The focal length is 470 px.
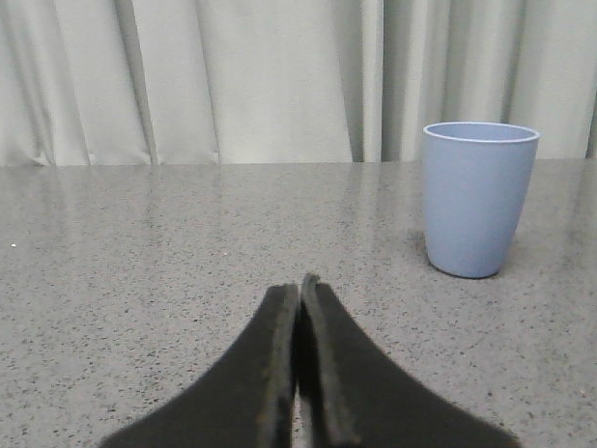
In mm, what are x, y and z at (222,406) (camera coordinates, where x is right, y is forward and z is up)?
(-10, 67, -25)

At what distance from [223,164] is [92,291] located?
37.1cm

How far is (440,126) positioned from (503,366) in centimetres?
18.7

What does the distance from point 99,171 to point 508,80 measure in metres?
0.599

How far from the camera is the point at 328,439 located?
0.067 metres

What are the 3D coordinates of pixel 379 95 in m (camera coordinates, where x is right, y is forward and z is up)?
(0.116, 0.674, 0.185)

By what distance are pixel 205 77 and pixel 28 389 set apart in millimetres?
486

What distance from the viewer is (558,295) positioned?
1.095 ft

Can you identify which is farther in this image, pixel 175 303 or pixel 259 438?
pixel 175 303

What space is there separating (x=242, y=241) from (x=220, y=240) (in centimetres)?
2.0

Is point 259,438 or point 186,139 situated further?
point 186,139

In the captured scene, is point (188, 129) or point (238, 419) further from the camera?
point (188, 129)

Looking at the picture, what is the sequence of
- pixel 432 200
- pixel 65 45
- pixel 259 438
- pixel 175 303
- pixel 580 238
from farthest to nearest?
pixel 65 45 → pixel 580 238 → pixel 432 200 → pixel 175 303 → pixel 259 438

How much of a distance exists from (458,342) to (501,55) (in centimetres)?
52.6

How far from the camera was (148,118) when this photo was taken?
25.68 inches

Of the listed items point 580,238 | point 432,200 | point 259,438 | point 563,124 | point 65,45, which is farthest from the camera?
point 563,124

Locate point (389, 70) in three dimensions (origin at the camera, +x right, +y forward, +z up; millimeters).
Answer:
(133, 687, 225)

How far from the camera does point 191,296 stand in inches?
13.03

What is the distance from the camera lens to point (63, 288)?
345 mm

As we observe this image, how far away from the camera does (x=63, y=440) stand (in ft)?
0.703

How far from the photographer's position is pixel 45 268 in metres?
0.373

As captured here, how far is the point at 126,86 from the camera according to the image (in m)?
0.633

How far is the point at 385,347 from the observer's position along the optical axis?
0.279 m
